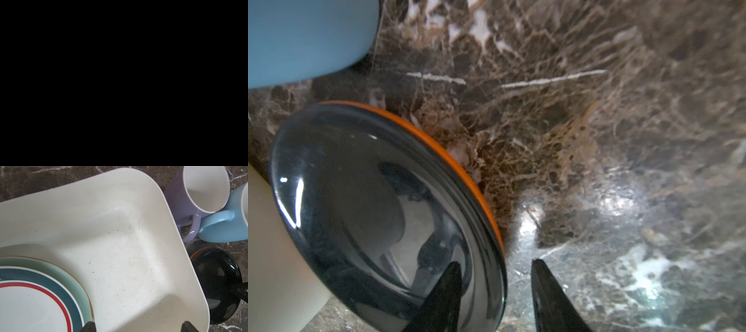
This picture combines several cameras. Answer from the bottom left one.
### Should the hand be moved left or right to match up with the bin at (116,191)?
From what I can see, left.

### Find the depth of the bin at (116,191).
Maybe 191 millimetres.

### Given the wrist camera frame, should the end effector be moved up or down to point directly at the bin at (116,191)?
Up from the camera's view.

